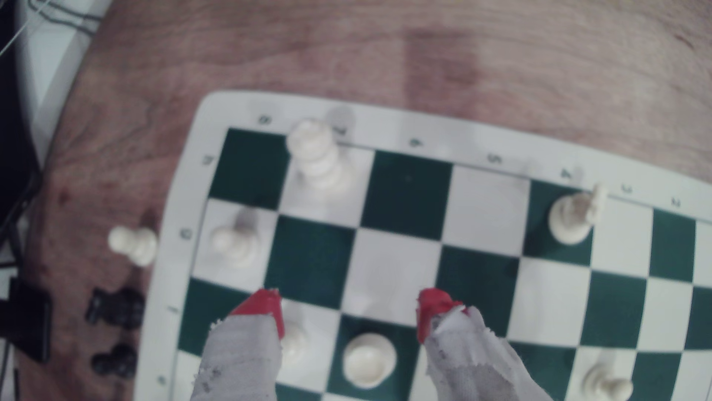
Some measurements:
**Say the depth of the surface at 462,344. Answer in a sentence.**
The range from the camera to the surface at 462,344 is 9.1 cm.

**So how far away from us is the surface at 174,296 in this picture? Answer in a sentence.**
The depth of the surface at 174,296 is 19.7 cm.

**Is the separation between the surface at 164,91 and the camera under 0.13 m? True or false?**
false

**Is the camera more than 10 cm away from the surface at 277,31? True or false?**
true

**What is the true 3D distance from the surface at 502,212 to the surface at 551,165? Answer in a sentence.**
From the surface at 502,212 to the surface at 551,165 it is 3.6 cm.

